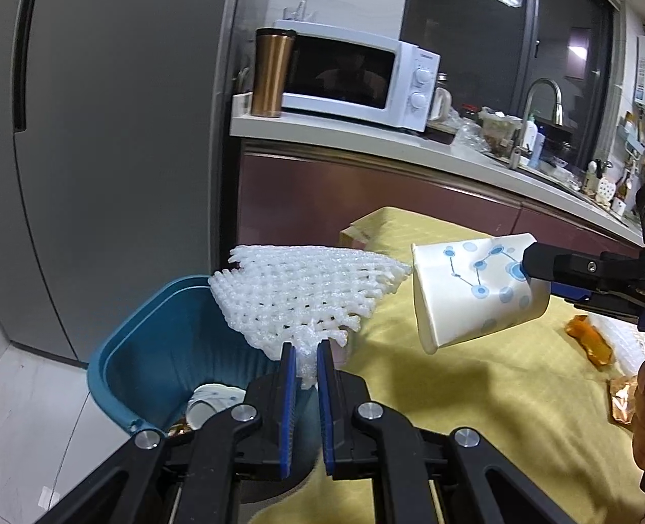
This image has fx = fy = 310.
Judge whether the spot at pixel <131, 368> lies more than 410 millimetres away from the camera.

no

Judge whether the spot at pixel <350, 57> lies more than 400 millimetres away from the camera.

yes

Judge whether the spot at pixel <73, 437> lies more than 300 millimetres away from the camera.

yes

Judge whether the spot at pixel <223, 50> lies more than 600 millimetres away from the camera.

no

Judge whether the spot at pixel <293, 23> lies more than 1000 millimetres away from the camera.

no

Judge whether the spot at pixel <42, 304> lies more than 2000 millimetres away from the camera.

no

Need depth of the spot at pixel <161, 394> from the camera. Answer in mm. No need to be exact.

326 millimetres or so.

